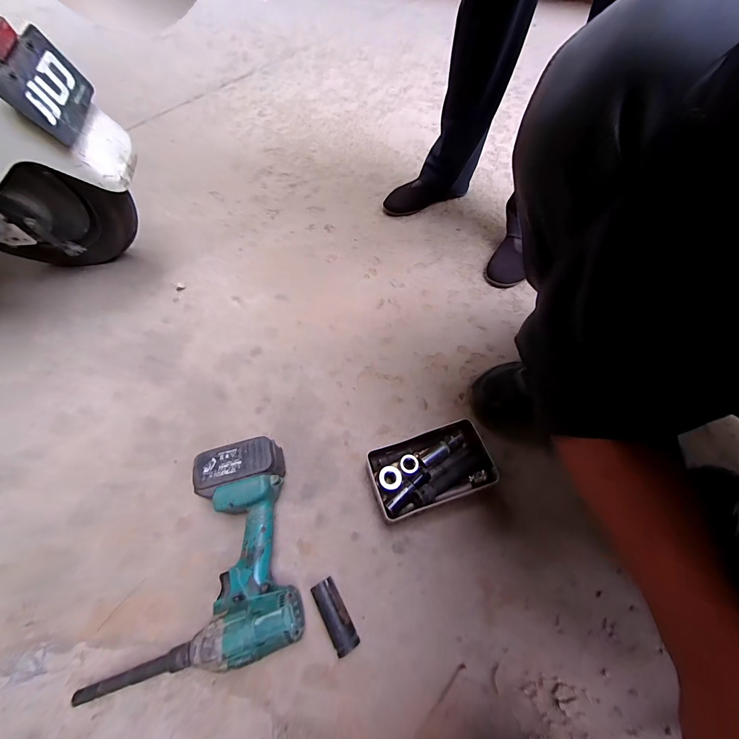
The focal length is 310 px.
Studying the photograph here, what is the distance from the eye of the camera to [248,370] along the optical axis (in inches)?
22.91

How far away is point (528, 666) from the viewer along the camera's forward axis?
0.351 meters

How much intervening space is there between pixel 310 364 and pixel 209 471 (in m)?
0.246

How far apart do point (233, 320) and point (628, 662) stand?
2.521ft

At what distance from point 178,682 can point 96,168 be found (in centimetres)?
73.4

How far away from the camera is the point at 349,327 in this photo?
2.060ft

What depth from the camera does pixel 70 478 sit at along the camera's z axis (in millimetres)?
483

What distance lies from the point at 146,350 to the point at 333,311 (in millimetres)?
365

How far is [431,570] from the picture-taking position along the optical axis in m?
0.407

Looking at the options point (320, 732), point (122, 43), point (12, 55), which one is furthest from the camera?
point (122, 43)

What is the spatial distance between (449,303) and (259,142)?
89.0 cm

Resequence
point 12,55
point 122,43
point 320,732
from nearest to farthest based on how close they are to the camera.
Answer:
point 320,732 → point 12,55 → point 122,43

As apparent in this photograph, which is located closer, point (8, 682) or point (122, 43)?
point (8, 682)

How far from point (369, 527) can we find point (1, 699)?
0.445m

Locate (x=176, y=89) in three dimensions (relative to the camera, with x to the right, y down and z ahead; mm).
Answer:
(-760, -1104, 1235)

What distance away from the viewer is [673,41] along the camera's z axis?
0.173m

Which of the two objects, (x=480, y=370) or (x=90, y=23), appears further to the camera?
(x=90, y=23)

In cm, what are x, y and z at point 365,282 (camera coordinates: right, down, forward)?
(-0.9, -19.2, 69.6)

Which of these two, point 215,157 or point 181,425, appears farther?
point 215,157

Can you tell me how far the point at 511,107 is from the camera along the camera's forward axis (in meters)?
1.153

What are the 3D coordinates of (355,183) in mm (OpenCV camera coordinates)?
(-42, -544, 914)

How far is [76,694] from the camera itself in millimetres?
340

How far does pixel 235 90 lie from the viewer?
1.252 metres
